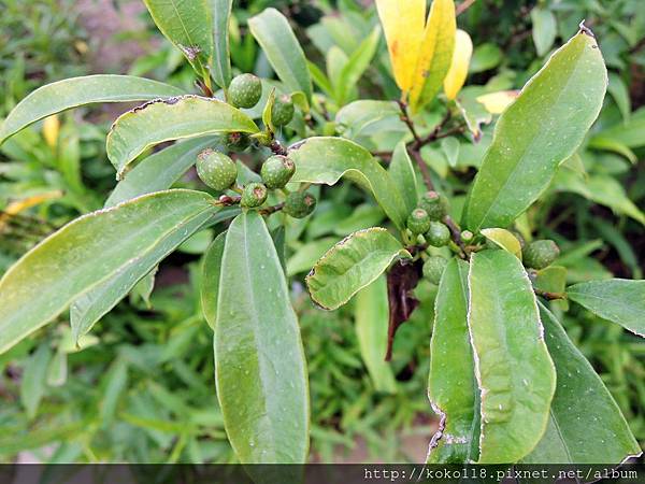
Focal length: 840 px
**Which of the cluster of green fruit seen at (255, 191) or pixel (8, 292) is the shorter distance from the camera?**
Pixel (8, 292).

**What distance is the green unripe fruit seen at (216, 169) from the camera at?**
About 25.8 centimeters.

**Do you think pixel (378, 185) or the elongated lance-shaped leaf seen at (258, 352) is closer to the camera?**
The elongated lance-shaped leaf seen at (258, 352).

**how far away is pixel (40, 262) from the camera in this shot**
About 22.6 centimeters.

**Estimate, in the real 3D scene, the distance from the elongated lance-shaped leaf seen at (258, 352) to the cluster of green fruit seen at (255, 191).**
About 5.0 centimeters.

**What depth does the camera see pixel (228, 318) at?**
About 24.5 centimeters.

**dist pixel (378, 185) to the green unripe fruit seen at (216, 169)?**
About 5.7 centimeters.

